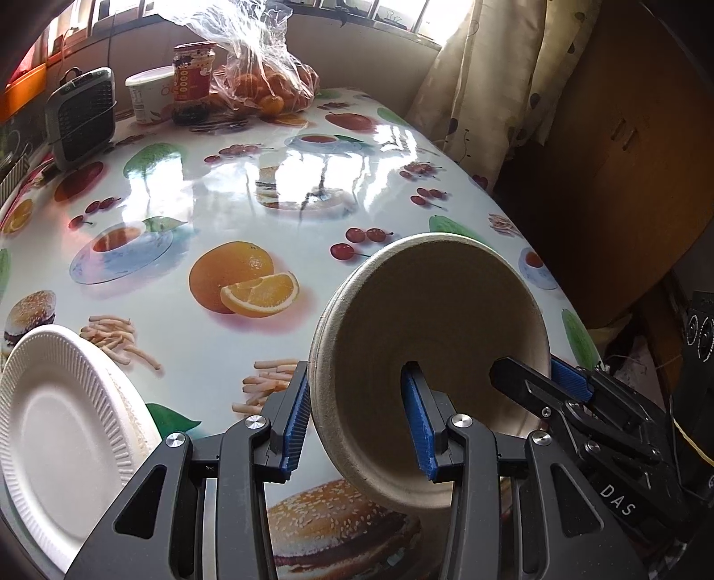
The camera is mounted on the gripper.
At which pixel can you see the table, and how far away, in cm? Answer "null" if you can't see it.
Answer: (188, 192), 21.5 centimetres
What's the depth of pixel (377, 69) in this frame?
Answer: 53.2 centimetres
